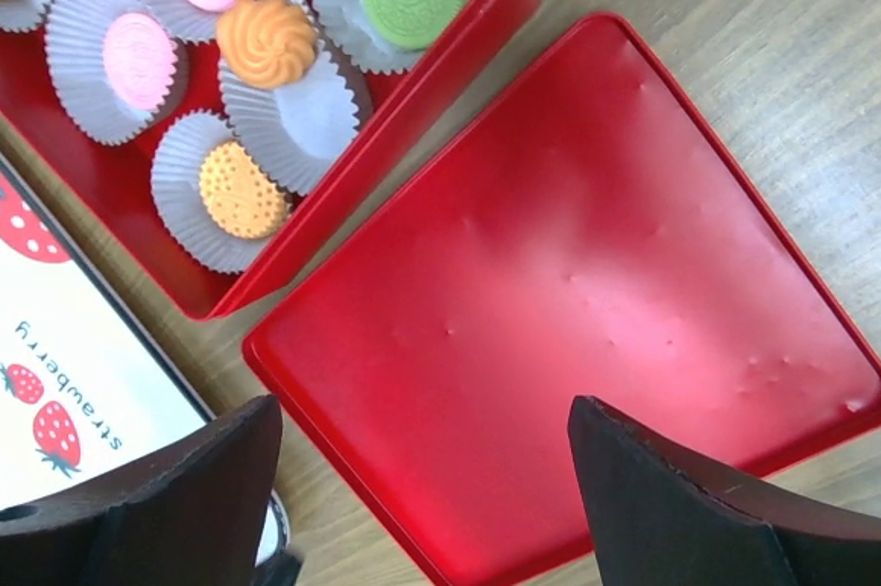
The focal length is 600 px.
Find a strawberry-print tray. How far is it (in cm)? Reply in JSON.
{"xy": [69, 393], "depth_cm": 44.1}
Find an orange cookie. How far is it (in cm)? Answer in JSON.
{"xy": [246, 204], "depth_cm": 30.5}
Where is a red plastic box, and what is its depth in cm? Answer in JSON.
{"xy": [359, 170], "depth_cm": 25.7}
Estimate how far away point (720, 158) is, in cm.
25.4
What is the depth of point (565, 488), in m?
0.333
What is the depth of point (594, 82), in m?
0.260
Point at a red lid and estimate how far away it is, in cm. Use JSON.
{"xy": [585, 249], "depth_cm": 28.6}
